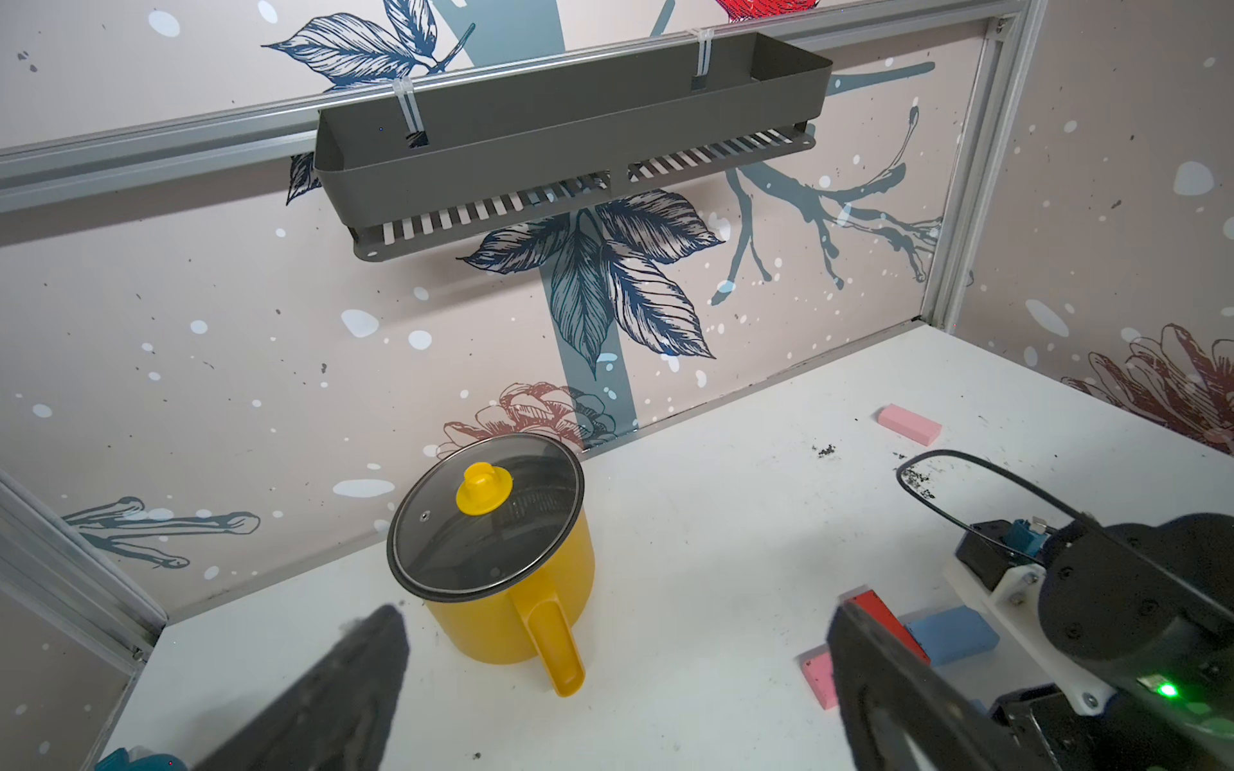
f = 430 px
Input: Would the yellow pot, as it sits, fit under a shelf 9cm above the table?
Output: No
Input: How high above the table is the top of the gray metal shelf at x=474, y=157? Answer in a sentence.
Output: Measured up from the table, the highest point of the gray metal shelf at x=474, y=157 is at 40.4cm.
